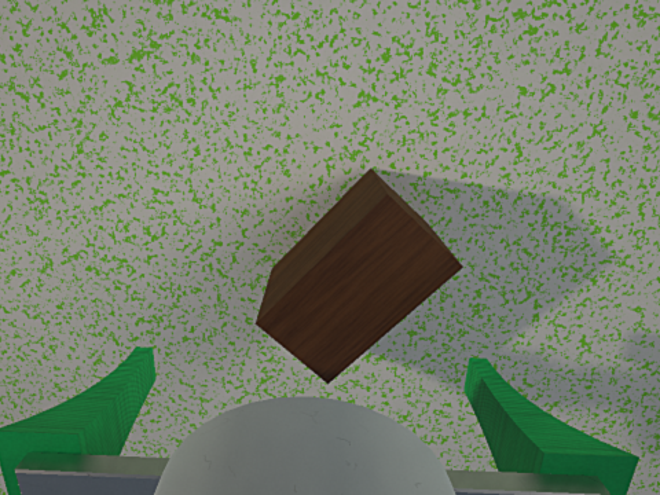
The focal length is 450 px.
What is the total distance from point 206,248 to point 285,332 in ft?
0.22

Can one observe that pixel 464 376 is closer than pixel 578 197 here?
No

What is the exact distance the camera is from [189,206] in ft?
0.63

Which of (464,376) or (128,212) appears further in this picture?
(464,376)

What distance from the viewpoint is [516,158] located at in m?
0.19

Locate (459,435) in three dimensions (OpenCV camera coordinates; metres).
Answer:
(0.065, 0.095, 0.232)

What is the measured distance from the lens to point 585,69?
177mm

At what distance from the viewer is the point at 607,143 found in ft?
0.61

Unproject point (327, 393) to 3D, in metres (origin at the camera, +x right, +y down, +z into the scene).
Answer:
(-0.001, 0.073, 0.223)

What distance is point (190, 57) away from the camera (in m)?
0.17

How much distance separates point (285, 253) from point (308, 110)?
62mm

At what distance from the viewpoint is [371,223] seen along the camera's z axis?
14.1 cm

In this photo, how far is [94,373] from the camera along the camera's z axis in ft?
0.71

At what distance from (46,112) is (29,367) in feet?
0.42

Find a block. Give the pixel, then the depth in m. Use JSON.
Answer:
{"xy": [354, 278], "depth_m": 0.147}

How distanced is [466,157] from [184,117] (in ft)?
0.38

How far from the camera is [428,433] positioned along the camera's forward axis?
23.1 centimetres
